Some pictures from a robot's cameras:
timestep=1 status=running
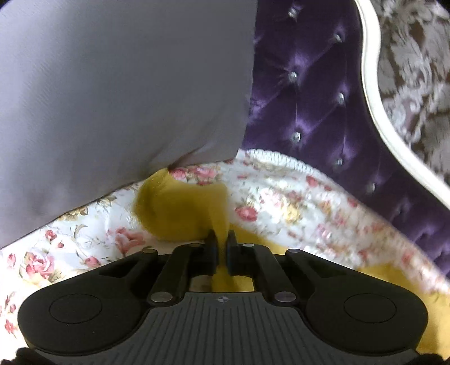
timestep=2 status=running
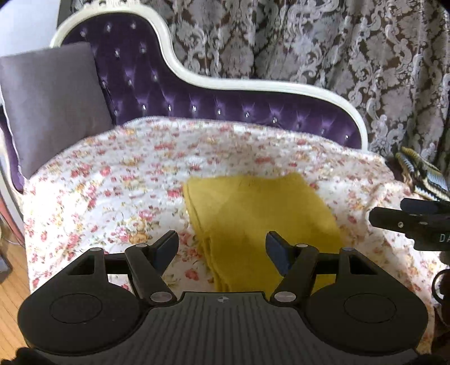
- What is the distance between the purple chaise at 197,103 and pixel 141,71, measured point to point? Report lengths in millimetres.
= 249
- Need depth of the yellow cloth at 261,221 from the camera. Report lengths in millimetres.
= 262
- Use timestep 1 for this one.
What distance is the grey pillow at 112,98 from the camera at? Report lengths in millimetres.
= 104
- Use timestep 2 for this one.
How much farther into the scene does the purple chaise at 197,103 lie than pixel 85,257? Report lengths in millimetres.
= 620
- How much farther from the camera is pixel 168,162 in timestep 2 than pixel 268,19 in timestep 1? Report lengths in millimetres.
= 183
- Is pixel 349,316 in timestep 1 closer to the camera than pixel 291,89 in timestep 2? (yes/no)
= yes
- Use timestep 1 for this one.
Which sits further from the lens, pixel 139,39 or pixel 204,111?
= pixel 204,111
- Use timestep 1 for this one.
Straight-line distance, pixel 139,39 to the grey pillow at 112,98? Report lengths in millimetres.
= 42
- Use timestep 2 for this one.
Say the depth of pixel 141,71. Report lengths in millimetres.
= 634
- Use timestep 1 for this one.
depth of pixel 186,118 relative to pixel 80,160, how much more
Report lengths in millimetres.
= 52
